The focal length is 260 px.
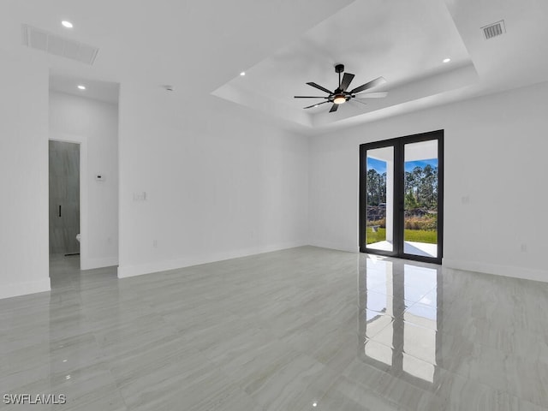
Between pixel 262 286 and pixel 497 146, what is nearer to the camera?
pixel 262 286

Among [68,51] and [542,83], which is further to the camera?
[542,83]

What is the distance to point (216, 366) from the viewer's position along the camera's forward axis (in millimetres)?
1898

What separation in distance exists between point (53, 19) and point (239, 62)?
199 cm

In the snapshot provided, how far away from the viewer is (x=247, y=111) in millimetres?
5434

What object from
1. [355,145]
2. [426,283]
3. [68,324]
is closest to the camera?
[68,324]

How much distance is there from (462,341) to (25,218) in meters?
5.22

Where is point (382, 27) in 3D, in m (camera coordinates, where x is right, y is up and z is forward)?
(1.36, 2.22, 3.22)

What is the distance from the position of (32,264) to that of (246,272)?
2979mm

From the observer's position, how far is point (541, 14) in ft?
8.34

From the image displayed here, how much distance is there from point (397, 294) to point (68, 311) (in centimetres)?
397

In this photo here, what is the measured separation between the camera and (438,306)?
3.04 metres

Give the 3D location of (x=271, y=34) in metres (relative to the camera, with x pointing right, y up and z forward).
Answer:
(-0.02, 1.92, 2.89)

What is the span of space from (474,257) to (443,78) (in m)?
3.21

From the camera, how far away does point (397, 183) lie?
5703 millimetres

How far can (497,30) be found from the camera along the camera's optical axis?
2.80m

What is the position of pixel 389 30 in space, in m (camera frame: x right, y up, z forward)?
(1.46, 2.23, 3.27)

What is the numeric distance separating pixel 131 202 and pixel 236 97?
108 inches

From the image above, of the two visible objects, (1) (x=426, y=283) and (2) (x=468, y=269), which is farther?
(2) (x=468, y=269)

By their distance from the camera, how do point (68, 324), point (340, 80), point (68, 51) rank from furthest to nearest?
1. point (340, 80)
2. point (68, 51)
3. point (68, 324)

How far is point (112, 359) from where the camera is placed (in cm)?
198

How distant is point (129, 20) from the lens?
8.79 ft

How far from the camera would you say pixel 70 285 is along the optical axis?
3.77 meters
